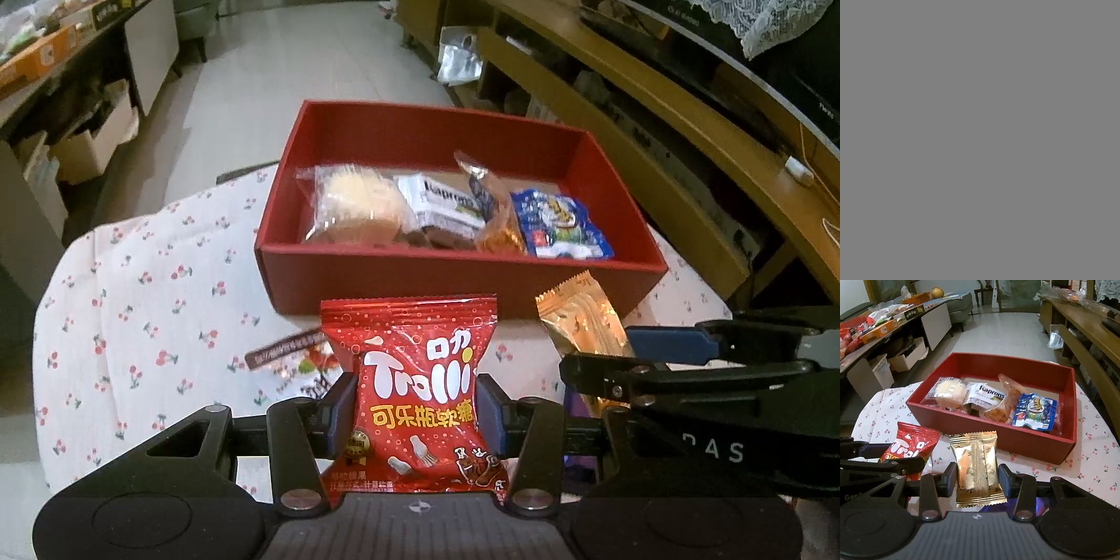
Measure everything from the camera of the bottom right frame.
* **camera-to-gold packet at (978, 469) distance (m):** 0.138
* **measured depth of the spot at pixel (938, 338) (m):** 1.107
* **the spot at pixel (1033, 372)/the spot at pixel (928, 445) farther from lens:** spot at pixel (1033, 372)
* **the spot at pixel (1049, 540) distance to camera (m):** 0.038
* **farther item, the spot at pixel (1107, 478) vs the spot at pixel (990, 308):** spot at pixel (990, 308)
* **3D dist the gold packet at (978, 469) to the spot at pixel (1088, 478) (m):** 0.202
